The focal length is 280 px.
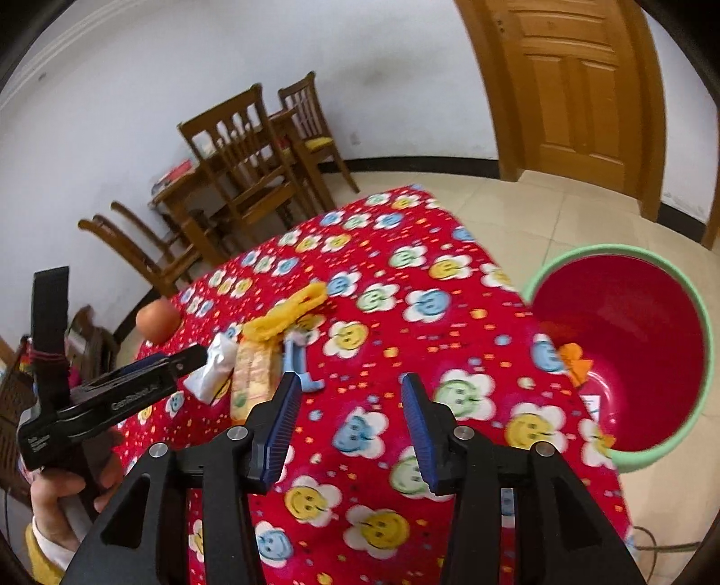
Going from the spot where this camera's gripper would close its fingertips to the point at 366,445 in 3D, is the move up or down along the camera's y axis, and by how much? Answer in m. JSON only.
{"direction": "down", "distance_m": 0.053}

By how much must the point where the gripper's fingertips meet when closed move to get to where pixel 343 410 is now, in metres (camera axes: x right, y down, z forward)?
(-0.009, 0.037, 0.061)

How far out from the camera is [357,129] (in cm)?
177.6

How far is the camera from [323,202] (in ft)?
4.95

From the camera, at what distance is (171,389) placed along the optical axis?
0.450 feet

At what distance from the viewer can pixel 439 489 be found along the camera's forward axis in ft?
0.21

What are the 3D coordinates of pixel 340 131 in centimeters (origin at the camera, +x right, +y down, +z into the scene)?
(-10.3, -139.7, 188.1)

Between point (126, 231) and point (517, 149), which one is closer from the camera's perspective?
point (517, 149)

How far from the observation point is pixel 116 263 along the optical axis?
1720 millimetres

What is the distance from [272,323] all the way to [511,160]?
1.60 meters

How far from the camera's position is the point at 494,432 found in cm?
14.0

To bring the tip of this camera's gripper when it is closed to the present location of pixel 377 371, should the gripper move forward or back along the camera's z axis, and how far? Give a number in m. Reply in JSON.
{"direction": "forward", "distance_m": 0.072}

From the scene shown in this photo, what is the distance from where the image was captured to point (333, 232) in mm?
373

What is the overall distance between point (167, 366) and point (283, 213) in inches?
68.43

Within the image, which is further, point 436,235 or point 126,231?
point 126,231

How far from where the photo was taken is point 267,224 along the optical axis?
6.268 feet

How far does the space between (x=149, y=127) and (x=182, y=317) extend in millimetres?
2308

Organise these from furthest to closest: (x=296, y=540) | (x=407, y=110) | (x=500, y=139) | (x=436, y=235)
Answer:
1. (x=407, y=110)
2. (x=500, y=139)
3. (x=436, y=235)
4. (x=296, y=540)

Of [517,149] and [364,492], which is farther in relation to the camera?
[517,149]

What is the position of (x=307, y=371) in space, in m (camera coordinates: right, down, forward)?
(-0.039, 0.052, 0.225)

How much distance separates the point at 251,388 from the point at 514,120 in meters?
1.73

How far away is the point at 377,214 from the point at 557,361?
11.34 inches

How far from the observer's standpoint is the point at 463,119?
1220 millimetres

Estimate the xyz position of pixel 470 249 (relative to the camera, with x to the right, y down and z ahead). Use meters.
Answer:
(0.113, -0.058, 0.251)

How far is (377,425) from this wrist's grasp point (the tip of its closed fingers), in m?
0.06

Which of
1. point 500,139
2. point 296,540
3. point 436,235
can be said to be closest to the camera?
point 296,540

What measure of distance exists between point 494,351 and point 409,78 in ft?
5.66
